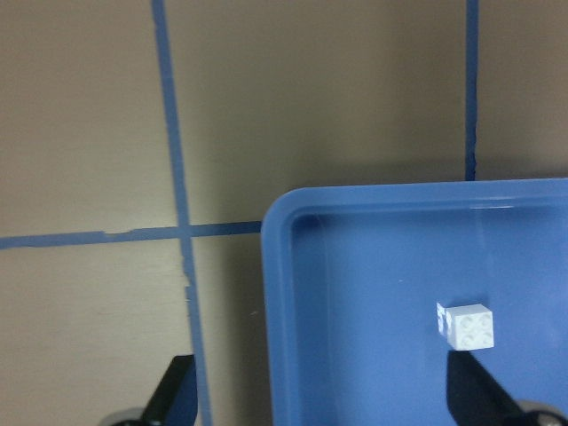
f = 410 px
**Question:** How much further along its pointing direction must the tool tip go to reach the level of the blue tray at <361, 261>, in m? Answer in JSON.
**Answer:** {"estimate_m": 0.190}

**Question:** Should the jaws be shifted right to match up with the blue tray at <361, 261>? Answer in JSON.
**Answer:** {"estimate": true}

